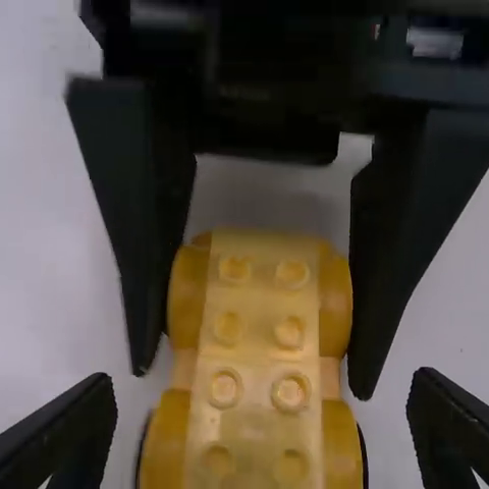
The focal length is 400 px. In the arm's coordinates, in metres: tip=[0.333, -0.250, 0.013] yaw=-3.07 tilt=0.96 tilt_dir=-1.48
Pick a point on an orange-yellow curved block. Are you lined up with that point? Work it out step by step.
Orange-yellow curved block: pixel (251, 415)
Spot straight below the gripper: (264, 397)
Gap right in the image ≈ -0.003 m
Gap up in the image ≈ -0.004 m
Image right, in the arm's axes = (cos(yaw), sin(yaw)) = (cos(-3.07), sin(-3.07)) = (-0.997, -0.072)
Image up, in the arm's axes = (-sin(yaw), cos(yaw)) = (0.072, -0.997)
Move = gap right × image right + gap up × image up = -0.003 × (-0.997, -0.072) + (-0.004) × (0.072, -0.997) = (0.003, 0.004) m
Goal = tip + move = (0.333, -0.250) + (0.003, 0.004) = (0.336, -0.246) m
Length of the move = √(0.003² + 0.004²) = 0.005 m
Lined up (within 0.02 m)? 0.005 < 0.02, so yes
